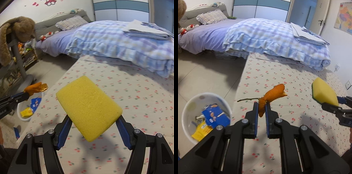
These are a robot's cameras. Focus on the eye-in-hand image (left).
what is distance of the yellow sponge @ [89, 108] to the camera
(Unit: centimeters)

10.1 cm

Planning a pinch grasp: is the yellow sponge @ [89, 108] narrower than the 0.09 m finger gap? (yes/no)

yes

